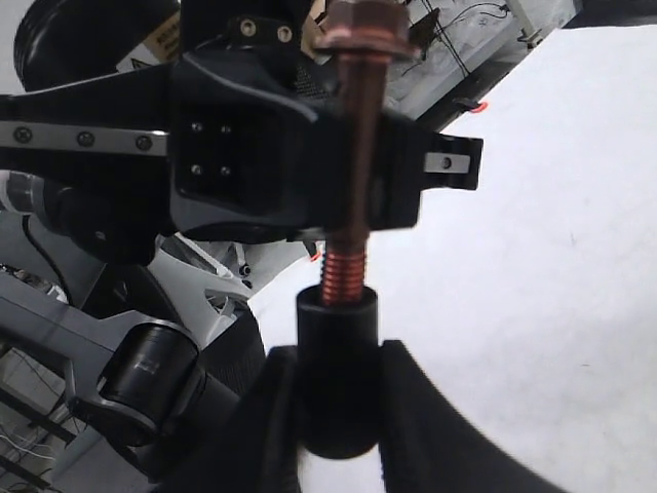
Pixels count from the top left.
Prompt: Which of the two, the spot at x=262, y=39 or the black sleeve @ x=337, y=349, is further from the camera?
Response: the spot at x=262, y=39

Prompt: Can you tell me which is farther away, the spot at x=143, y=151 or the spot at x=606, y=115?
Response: the spot at x=606, y=115

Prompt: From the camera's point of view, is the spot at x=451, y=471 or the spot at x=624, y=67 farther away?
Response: the spot at x=624, y=67

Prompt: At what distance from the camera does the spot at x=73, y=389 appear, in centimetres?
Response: 43.4 cm

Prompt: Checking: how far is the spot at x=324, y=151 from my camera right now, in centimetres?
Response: 10.0 cm

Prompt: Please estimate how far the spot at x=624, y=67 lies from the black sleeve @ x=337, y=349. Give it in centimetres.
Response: 60.7 cm

